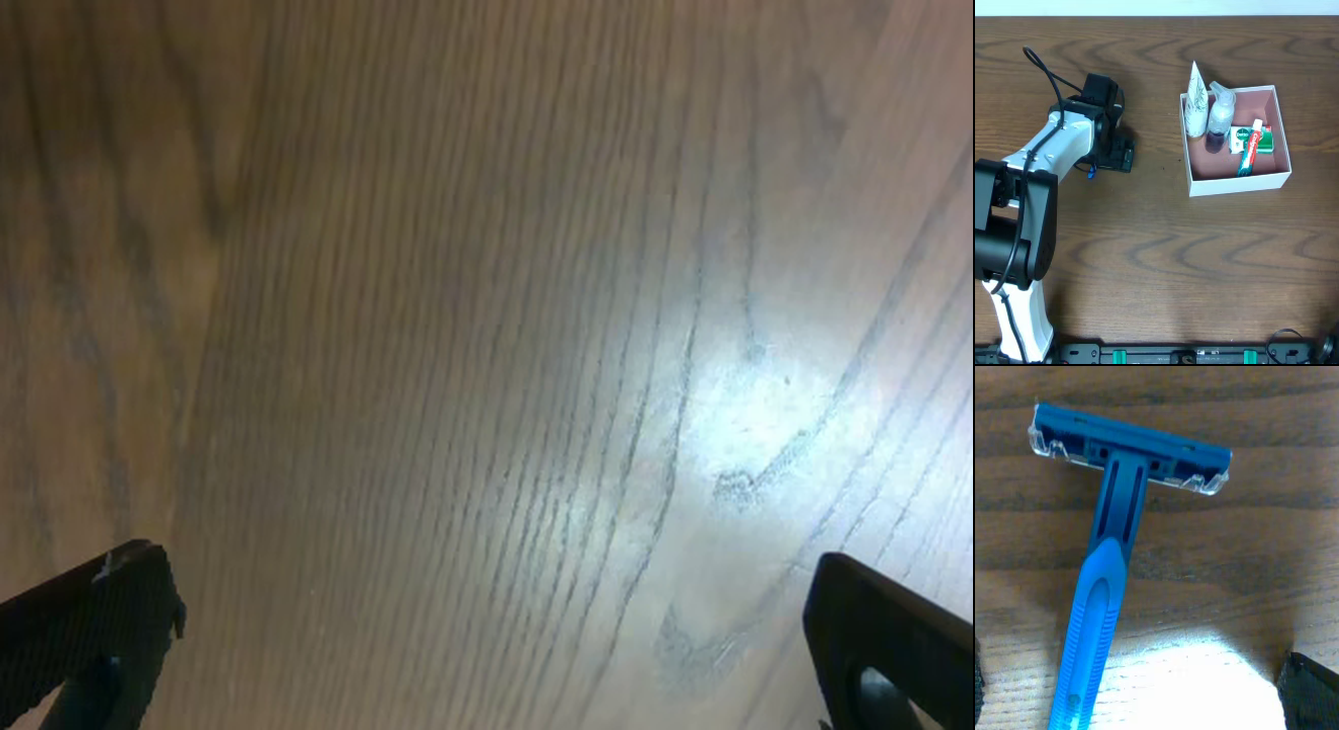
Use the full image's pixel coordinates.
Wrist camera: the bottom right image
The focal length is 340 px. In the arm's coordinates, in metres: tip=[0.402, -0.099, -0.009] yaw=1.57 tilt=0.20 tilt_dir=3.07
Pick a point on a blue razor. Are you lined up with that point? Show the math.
Blue razor: at (1104, 577)
Spot straight below the gripper: (1120, 672)
Error right in the picture ≈ -0.004 m
Error up in the picture ≈ 0.034 m
Picture right, in the arm's axes = (cos(yaw), sin(yaw)) = (cos(1.57), sin(1.57)) = (0.001, 1.000)
Picture up, in the arm's axes = (-sin(yaw), cos(yaw)) = (-1.000, 0.001)
Move = error right × picture right + error up × picture up = -0.004 × (0.001, 1.000) + 0.034 × (-1.000, 0.001) = (-0.034, -0.004) m
Goal = tip + move = (0.402, -0.099) + (-0.034, -0.004) = (0.368, -0.103) m
Length of the move = √((-0.034)² + (-0.004)²) = 0.034 m
Lined up (within 0.02 m)? 0.034 ≥ 0.02, so no
